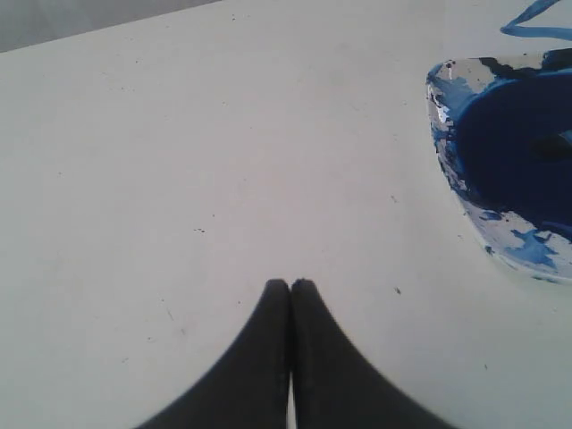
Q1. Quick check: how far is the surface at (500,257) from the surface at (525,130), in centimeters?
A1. Around 14 centimeters.

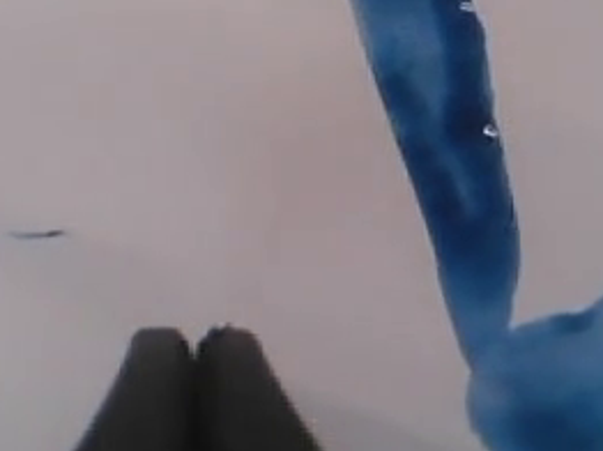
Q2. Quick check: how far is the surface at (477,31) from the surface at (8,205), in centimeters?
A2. Around 7 centimeters.

